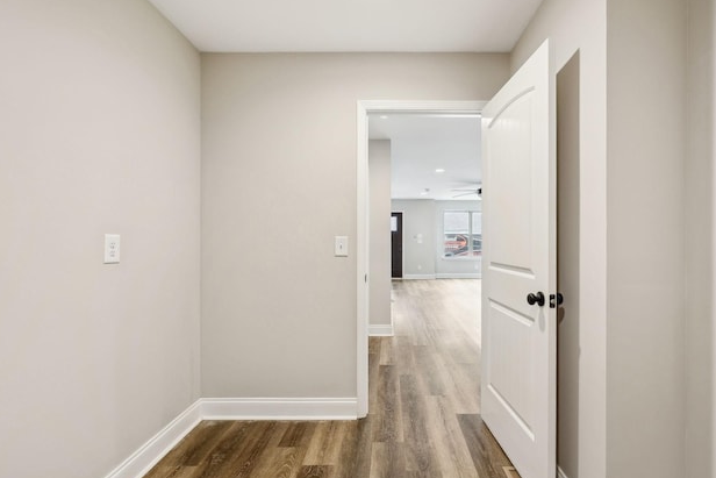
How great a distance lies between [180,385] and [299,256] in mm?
1079

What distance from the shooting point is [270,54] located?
2.60 m

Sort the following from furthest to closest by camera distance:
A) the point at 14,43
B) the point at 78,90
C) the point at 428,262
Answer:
1. the point at 428,262
2. the point at 78,90
3. the point at 14,43

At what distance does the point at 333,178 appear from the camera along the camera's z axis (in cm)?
260

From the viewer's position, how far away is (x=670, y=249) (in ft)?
4.70

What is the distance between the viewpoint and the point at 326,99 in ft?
8.51

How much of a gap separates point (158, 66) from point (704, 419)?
2.93 metres

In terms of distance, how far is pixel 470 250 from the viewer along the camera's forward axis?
12855mm

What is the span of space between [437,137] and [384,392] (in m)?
3.15

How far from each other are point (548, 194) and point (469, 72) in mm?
1312

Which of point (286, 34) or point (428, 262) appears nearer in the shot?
point (286, 34)

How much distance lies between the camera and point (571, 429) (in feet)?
5.63

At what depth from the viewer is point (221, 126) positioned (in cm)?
262

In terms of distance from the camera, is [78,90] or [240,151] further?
[240,151]

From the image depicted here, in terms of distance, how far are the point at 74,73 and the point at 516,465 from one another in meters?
2.70

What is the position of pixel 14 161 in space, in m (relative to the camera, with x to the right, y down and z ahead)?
(-1.17, -0.27, 1.33)

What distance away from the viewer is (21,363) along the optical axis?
4.46 ft

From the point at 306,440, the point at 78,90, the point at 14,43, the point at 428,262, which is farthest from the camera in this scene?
the point at 428,262

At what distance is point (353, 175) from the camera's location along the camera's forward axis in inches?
102

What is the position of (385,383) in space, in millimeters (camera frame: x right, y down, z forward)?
(233, 1226, 3274)

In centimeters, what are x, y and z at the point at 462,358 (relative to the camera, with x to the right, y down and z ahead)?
(108, 124, 398)

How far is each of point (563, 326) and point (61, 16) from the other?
8.13 ft

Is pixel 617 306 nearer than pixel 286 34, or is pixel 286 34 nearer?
pixel 617 306
